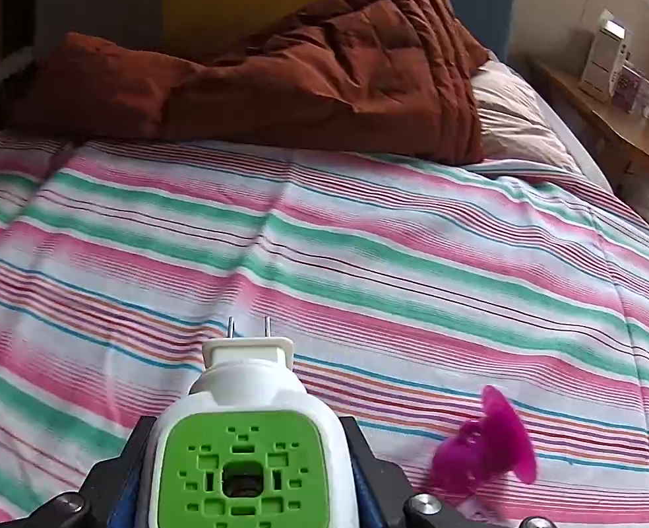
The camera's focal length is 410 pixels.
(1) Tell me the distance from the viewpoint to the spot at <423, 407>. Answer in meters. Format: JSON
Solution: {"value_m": 0.211}
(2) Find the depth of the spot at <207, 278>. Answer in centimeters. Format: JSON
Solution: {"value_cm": 24.8}
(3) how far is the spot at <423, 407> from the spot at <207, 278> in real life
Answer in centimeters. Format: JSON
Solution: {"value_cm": 15.2}
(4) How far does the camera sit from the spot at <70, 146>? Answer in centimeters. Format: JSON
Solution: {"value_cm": 34.0}
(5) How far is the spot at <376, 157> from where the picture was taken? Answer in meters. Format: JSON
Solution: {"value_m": 0.380}
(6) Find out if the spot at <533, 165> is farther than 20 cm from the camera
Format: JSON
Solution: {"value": true}
